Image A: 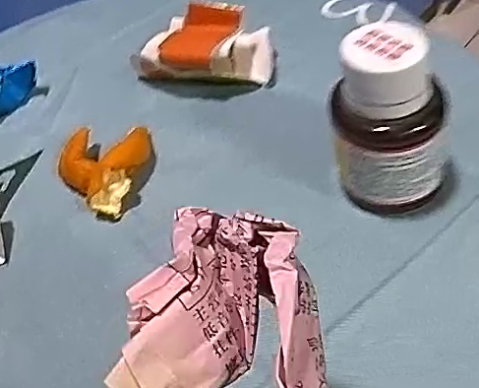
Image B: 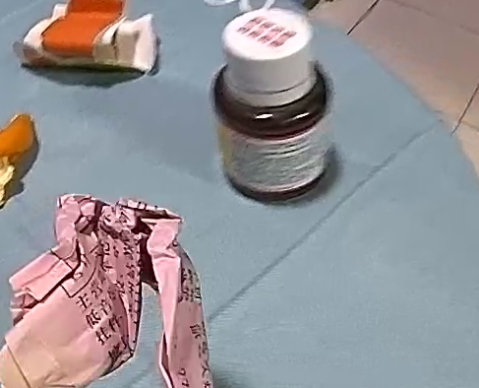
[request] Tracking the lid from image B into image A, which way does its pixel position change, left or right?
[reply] right
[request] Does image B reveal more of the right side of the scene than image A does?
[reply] yes
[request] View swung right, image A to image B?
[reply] yes
